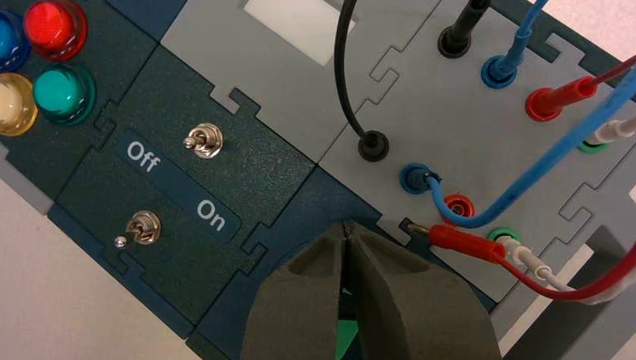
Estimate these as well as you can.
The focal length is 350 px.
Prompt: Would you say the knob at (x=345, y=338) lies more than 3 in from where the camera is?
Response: yes

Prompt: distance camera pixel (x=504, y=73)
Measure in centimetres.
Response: I'd estimate 13.4 cm.

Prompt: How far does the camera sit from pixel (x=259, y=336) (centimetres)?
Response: Looks like 7.1 cm.

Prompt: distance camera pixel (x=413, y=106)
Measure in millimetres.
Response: Approximately 149 mm.

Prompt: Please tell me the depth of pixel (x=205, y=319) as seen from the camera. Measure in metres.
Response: It's about 0.168 m away.

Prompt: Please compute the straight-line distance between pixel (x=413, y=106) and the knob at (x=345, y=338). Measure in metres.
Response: The distance is about 0.102 m.

